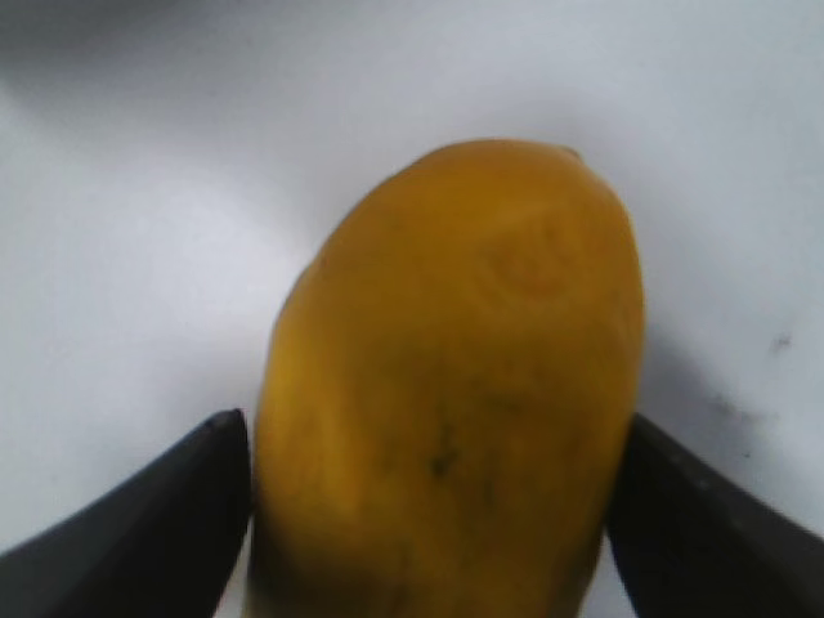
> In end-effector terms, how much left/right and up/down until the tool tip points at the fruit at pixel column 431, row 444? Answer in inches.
right 0.0 inches and up 1.0 inches
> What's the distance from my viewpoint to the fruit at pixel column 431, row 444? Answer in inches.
3.2 inches
